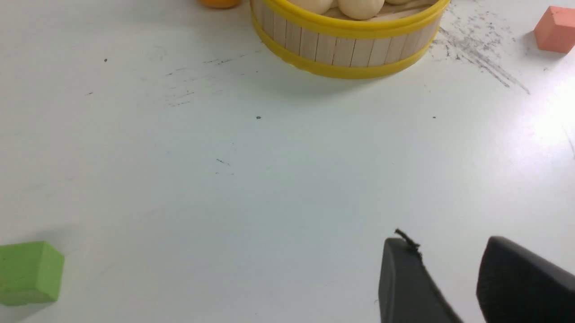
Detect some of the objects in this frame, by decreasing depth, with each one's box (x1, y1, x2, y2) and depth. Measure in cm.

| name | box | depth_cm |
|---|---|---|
| orange object | [534, 6, 575, 53] | 44.8 |
| yellow steamer basket | [250, 0, 450, 79] | 39.9 |
| green block | [0, 241, 64, 306] | 27.6 |

